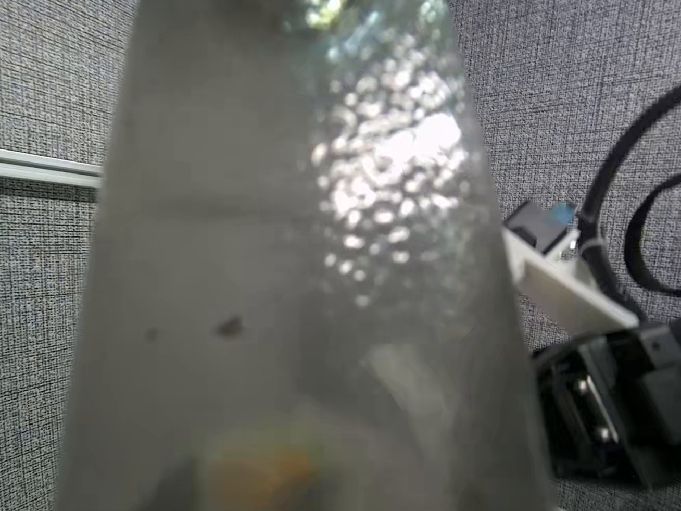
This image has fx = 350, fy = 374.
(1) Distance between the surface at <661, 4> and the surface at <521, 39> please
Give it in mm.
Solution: 185 mm.
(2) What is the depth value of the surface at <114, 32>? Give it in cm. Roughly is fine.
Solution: 50 cm.
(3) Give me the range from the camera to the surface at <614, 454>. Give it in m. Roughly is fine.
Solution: 0.16 m.
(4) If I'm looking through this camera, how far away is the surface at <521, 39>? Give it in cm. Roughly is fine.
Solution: 68 cm.
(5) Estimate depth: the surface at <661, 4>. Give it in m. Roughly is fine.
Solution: 0.59 m.
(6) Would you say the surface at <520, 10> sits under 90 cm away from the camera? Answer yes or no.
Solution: Yes.
